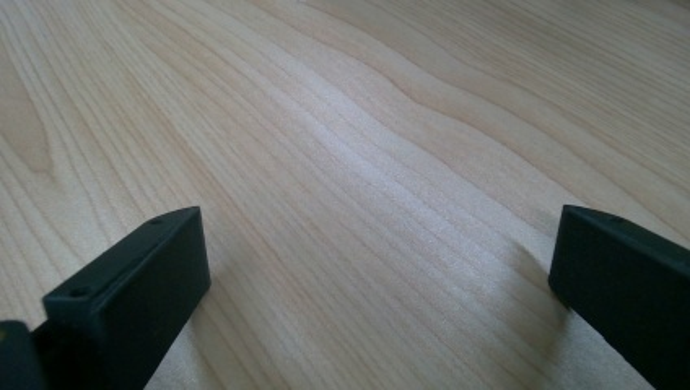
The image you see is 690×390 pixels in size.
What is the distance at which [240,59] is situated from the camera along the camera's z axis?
17.0cm

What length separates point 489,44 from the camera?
18.2 cm

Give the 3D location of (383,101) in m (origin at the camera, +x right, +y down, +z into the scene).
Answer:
(0.018, -0.042, 0.160)

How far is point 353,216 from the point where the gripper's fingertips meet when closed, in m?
0.022

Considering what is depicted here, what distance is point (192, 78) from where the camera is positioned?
16.3 centimetres

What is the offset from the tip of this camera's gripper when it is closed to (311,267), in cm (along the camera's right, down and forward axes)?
(-2.0, 1.9, 1.3)

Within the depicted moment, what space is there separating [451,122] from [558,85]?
0.063 m

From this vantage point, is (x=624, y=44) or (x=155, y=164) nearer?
(x=155, y=164)

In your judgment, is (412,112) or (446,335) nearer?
(446,335)

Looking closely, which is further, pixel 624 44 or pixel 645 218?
pixel 624 44

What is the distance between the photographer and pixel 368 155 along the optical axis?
14.7cm

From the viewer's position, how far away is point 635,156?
0.152 metres

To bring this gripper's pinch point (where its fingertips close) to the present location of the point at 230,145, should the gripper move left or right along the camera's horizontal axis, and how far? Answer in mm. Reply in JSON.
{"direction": "left", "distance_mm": 56}

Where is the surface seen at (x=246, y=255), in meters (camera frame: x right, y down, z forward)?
(-0.035, 0.022, 0.127)

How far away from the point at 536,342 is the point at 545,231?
0.042 metres

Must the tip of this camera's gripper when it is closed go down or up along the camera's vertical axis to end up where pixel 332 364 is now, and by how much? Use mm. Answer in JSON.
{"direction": "down", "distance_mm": 47}

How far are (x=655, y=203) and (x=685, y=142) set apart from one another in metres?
0.043

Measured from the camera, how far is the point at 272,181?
140 mm

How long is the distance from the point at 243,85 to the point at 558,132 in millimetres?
143

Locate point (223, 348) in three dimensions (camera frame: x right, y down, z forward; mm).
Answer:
(-39, 49, 113)

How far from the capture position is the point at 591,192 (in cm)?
14.2

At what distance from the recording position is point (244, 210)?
5.27 inches

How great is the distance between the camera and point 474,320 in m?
0.119

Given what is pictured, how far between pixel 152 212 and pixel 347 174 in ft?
0.249

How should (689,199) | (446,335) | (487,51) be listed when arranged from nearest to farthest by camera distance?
1. (446,335)
2. (689,199)
3. (487,51)

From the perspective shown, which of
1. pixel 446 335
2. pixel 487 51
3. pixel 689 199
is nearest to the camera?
pixel 446 335

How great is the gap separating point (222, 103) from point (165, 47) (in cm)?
4.9
